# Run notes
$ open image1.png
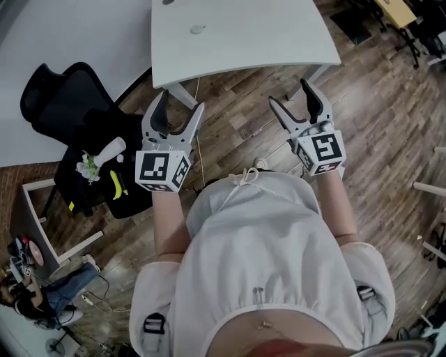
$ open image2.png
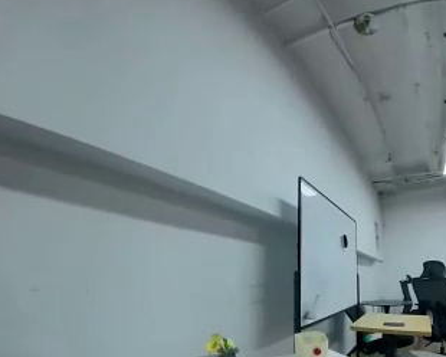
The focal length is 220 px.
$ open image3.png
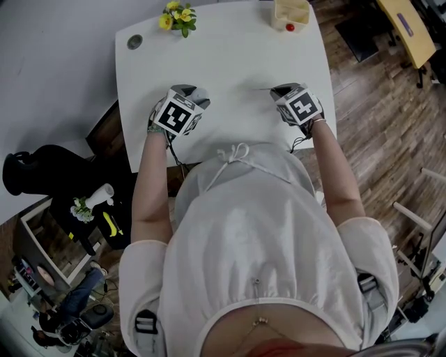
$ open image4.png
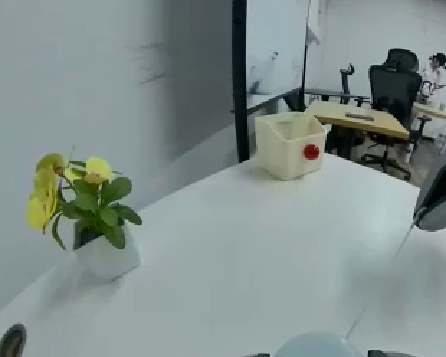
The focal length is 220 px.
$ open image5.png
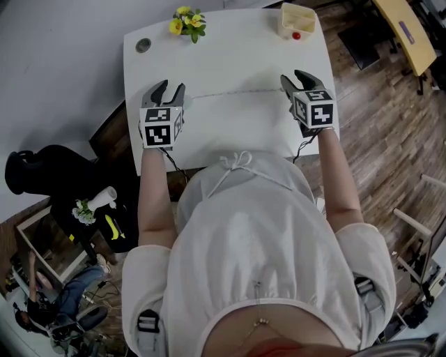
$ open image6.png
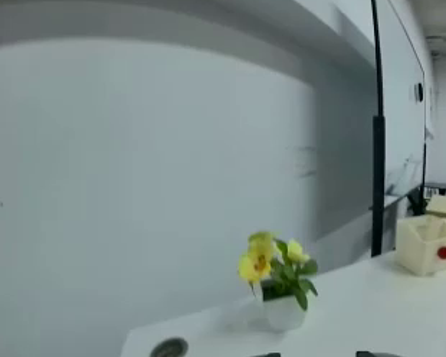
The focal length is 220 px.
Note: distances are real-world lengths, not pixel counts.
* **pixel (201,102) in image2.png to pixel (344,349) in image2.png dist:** 2.89 meters
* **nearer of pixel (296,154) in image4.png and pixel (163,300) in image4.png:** pixel (163,300) in image4.png
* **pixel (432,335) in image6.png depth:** 0.15 meters
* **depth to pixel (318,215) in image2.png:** 1.37 meters
